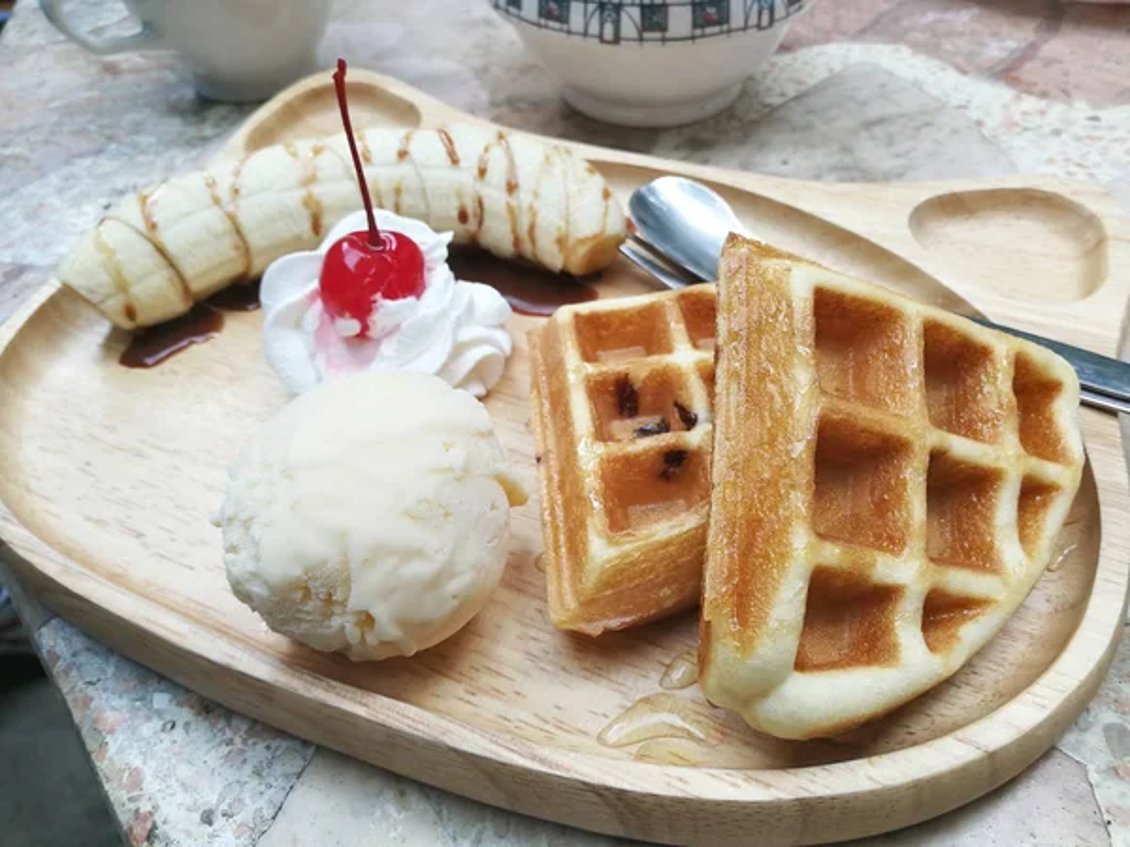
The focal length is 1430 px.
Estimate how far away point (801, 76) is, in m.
0.467
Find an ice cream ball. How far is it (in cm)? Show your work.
Pixel: (371, 516)
Endpoints: (240, 599), (496, 437)
Size in the image = √((496 − 240)² + (599 − 437)²) = 303 px
True size ≈ 5.8 cm
Distance from the camera = focal length × true size / size in the image = 1430 × 5.8 / 303 = 27.4 cm
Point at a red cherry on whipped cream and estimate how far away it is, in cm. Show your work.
Pixel: (366, 253)
Endpoints: (341, 59), (368, 335)
Size in the image = √((368 − 341)² + (335 − 59)²) = 277 px
True size ≈ 6.4 cm
Distance from the camera = focal length × true size / size in the image = 1430 × 6.4 / 277 = 33.0 cm
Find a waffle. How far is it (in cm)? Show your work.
Pixel: (869, 492)
Endpoints: (827, 733), (903, 300)
Size in the image = √((903 − 827)² + (733 − 300)²) = 440 px
True size ≈ 8.2 cm
Distance from the camera = focal length × true size / size in the image = 1430 × 8.2 / 440 = 26.6 cm
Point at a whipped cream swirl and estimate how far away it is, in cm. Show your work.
Pixel: (394, 324)
Endpoints: (264, 313), (505, 328)
Size in the image = √((505 − 264)² + (328 − 313)²) = 241 px
True size ≈ 5.7 cm
Distance from the camera = focal length × true size / size in the image = 1430 × 5.7 / 241 = 33.8 cm
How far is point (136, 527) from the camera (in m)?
0.307
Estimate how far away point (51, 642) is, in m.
0.291
